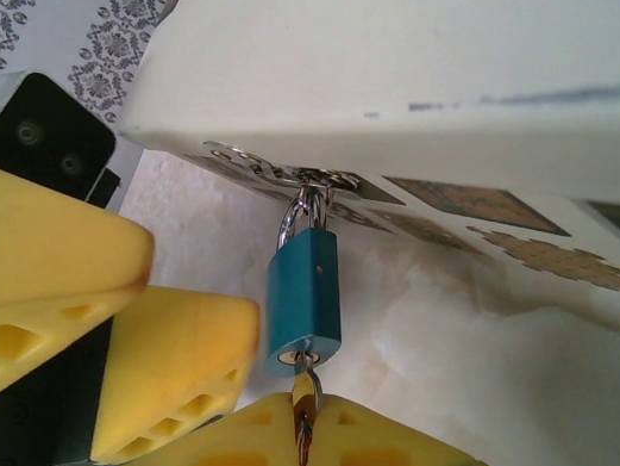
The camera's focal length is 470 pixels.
Need the closer of the key located at (305, 392) and the spot at pixel (412, 341) to the camera. Reply in plain English.
Answer:
the key located at (305, 392)
depth of the spot at pixel (64, 215)
Reply in plain English.
Answer:
9.1 cm or so.
Give me the range from the camera to the spot at pixel (333, 455). Reply in plain English.
Answer:
6.8 cm or so.
Say which is nearer to the lens: the spot at pixel (70, 129) or the spot at pixel (94, 433). Reply in plain English.
Answer:
I'd say the spot at pixel (94, 433).
Estimate how far from the lens the spot at pixel (534, 424) is. Reply in plain English.
Answer:
Estimated at 10.4 cm.
At what distance from the camera does the spot at pixel (27, 253) appear? Reply in plain English.
Answer:
Close to 8.4 cm.
